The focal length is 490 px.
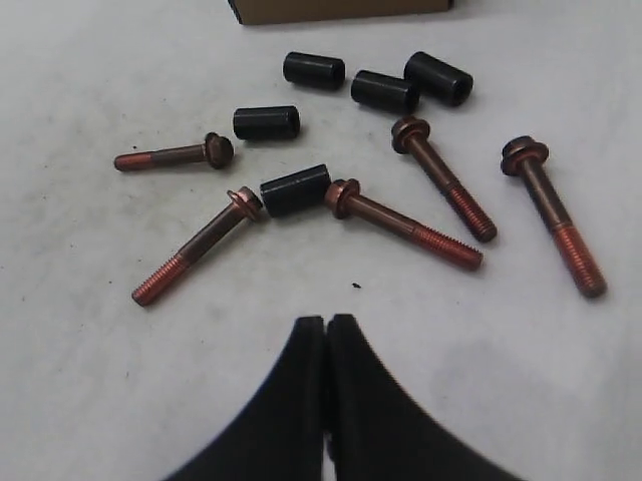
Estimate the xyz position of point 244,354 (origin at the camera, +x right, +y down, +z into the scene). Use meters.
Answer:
(-0.033, 0.057, 0.205)

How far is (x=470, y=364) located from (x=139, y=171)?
0.211 meters

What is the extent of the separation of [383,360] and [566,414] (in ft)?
0.208

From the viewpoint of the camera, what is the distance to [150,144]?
0.987 ft

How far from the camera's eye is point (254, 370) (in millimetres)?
200

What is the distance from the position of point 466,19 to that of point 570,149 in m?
0.115

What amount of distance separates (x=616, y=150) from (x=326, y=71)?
0.494 feet

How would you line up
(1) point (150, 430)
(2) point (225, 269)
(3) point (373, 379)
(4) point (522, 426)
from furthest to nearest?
1. (2) point (225, 269)
2. (1) point (150, 430)
3. (4) point (522, 426)
4. (3) point (373, 379)

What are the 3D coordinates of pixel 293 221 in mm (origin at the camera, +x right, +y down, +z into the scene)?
(-15, 1, 239)

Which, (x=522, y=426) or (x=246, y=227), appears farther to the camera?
(x=246, y=227)

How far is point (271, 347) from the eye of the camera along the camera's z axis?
20.4 cm

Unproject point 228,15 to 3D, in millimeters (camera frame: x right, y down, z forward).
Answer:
(-71, -151, 365)

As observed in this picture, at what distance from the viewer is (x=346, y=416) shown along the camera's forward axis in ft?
0.259

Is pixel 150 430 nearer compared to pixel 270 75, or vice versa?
pixel 150 430

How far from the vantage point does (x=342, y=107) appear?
0.276m

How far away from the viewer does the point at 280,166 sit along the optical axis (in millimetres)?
262

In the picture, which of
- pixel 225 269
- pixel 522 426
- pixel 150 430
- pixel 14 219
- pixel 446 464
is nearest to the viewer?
pixel 446 464

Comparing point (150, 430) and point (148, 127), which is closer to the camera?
point (150, 430)

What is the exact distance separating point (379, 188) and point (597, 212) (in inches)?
3.64

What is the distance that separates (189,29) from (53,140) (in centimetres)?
12.5

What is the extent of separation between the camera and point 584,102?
23.5 cm

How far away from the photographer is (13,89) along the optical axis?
1.253 ft

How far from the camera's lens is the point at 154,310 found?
230mm
